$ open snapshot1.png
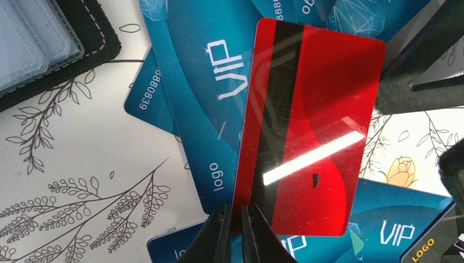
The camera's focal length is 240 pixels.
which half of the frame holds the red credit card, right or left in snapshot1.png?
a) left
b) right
b
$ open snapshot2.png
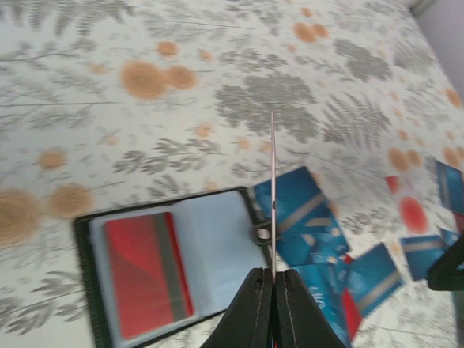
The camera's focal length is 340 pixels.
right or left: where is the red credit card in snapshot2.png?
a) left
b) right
a
